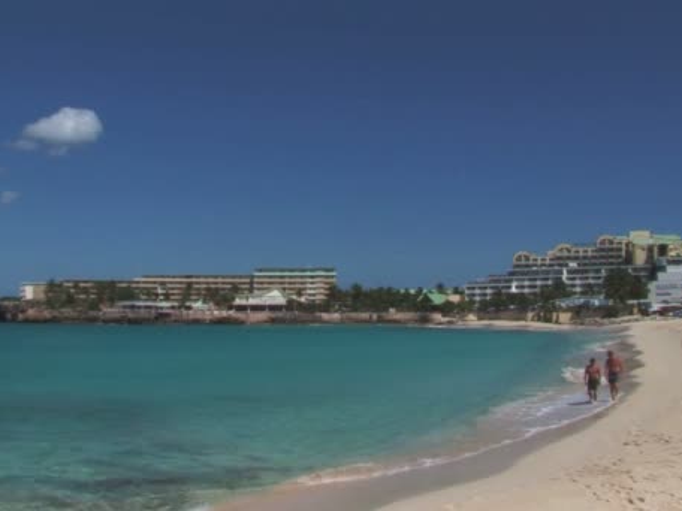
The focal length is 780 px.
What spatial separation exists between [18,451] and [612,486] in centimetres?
1235

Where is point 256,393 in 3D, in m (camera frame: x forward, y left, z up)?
(29.18, 3.16, -5.18)

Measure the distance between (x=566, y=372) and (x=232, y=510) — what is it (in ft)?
82.4

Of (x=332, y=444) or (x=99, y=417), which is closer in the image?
(x=332, y=444)

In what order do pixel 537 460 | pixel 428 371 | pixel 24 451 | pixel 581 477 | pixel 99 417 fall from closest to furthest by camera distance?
pixel 581 477, pixel 537 460, pixel 24 451, pixel 99 417, pixel 428 371

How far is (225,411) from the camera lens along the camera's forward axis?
77.3ft

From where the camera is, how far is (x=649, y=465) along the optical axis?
37.8 ft

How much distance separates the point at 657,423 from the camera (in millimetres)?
15909

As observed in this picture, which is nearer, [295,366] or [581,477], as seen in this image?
[581,477]

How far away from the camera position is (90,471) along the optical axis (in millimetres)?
14476

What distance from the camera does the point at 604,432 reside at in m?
15.7

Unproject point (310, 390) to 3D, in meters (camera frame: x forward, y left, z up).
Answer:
(29.72, 1.17, -5.18)

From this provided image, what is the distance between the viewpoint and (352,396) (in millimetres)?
27003

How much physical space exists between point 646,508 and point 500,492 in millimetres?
2432

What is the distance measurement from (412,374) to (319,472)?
24054 mm

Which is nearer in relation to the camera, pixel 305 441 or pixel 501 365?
pixel 305 441

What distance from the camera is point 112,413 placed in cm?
2386

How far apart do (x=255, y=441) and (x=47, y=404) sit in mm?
12222

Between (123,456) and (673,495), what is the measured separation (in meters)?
10.8

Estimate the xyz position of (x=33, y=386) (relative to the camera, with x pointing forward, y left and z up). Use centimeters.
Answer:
(3430, 1336, -570)

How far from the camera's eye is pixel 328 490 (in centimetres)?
1225

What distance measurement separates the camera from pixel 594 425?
1695 cm

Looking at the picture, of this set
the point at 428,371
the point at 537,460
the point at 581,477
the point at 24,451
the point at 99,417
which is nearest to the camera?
the point at 581,477
